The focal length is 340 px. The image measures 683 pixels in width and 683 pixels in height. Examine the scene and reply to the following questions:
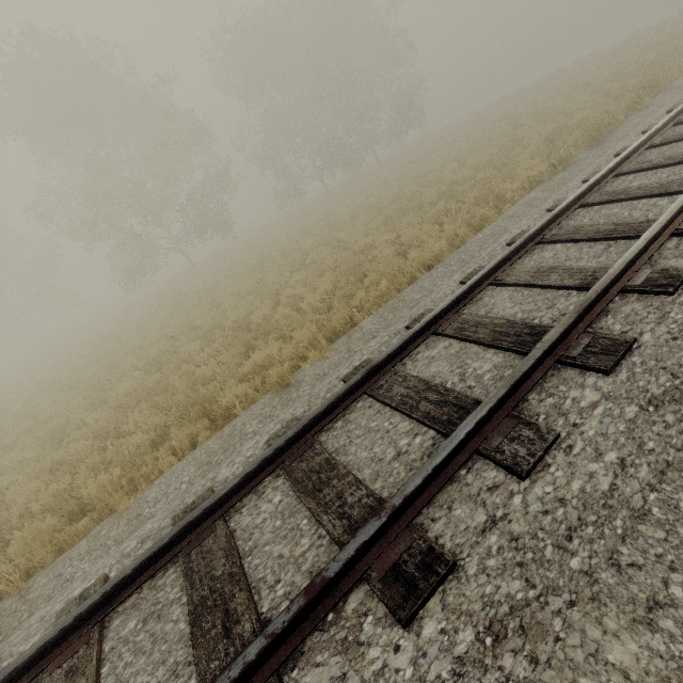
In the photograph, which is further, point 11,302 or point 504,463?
point 11,302

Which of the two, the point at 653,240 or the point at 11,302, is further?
the point at 11,302

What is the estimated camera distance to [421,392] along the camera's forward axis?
358cm

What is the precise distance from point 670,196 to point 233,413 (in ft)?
24.2

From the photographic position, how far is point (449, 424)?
3.06 meters

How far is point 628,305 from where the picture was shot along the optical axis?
337cm

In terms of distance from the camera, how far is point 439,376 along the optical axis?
375 centimetres

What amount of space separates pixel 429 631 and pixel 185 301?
63.2 feet

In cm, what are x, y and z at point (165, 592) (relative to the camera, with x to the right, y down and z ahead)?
(-153, 219, 298)

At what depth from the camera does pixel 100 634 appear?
2.89 m

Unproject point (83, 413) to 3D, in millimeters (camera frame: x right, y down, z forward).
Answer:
(-6427, 1796, 8516)

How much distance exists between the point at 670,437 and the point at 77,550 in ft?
20.5

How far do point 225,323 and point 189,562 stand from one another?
7.58 meters

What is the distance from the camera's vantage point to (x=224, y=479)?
3.92 meters

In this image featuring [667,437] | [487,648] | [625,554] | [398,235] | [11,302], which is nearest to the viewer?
[487,648]

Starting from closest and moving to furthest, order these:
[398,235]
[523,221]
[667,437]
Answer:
1. [667,437]
2. [523,221]
3. [398,235]

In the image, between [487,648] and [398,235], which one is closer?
[487,648]

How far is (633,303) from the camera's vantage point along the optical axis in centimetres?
336

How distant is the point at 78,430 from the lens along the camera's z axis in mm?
8438

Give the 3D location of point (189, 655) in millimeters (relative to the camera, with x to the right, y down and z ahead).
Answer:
(-1087, 2247, 2441)
